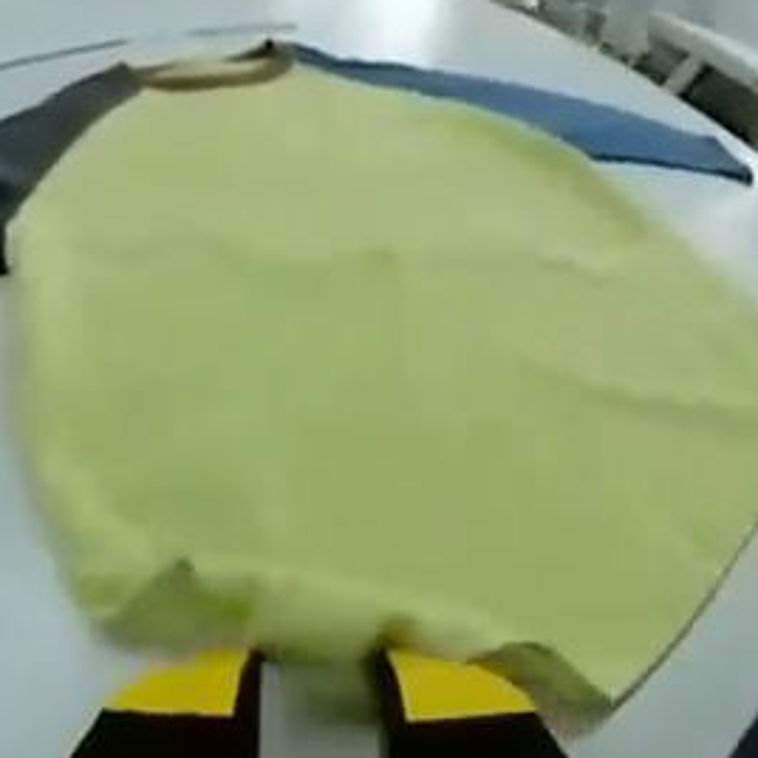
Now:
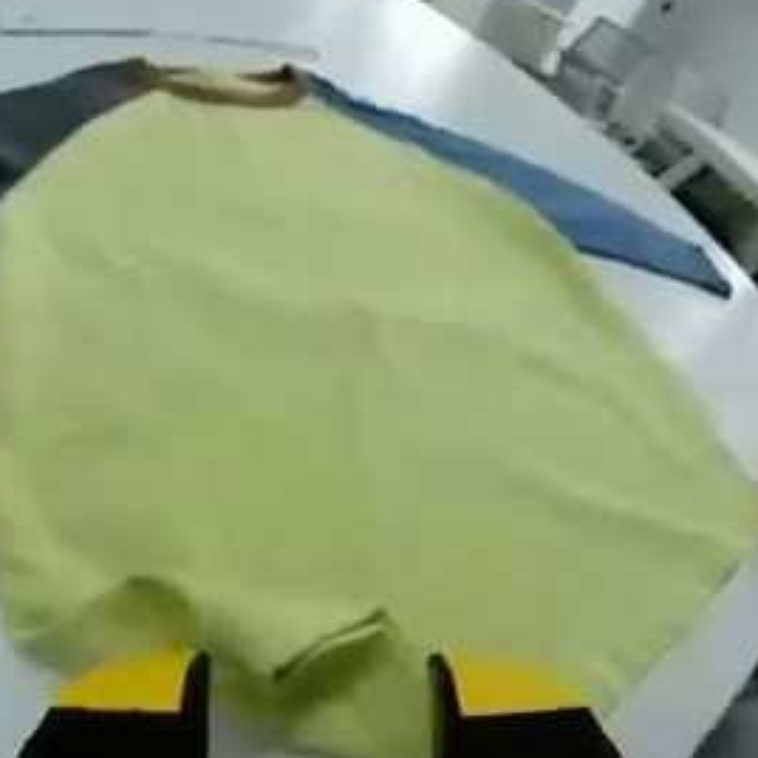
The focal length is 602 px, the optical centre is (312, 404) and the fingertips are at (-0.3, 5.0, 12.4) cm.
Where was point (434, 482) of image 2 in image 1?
[488, 399]
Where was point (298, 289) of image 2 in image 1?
[320, 242]
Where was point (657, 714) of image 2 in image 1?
out of view
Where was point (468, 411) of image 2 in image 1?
[510, 327]
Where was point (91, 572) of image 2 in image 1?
[156, 546]
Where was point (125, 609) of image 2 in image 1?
[190, 584]
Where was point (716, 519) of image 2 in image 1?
out of view
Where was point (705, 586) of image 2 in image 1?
out of view
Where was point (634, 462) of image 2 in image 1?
[687, 352]
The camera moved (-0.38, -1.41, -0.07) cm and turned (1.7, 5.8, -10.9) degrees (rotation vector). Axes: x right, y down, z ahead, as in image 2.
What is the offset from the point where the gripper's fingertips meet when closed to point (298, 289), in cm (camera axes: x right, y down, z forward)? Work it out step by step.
Same point in image 1: (320, 242)
Lens distortion: too large to triangulate
Depth ≈ 25.5 cm
Right of the camera = (x - centre x) * depth / focal length = (298 - 312) * 25.5 / 602 = -0.6 cm
Down from the camera = (y - centre y) * depth / focal length = (289 - 404) * 25.5 / 602 = -4.9 cm
From the fingertips = (right, down, depth) - fingertips = (-0.6, -4.9, 25.5) - (-0.3, 5.0, 12.4) = (-0.3, -9.9, 13.1) cm
Between the fingers? no
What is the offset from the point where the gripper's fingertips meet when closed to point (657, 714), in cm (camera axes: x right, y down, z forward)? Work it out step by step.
Same point in image 1: out of view, so can't triangulate
Depth ≈ 17.6 cm
Right of the camera ≈ 12.9 cm
Down from the camera ≈ 11.6 cm
From the fingertips = (right, down, depth) - fingertips = (12.9, 11.6, 17.6) - (-0.3, 5.0, 12.4) = (13.2, 6.6, 5.2) cm
Between the fingers? no
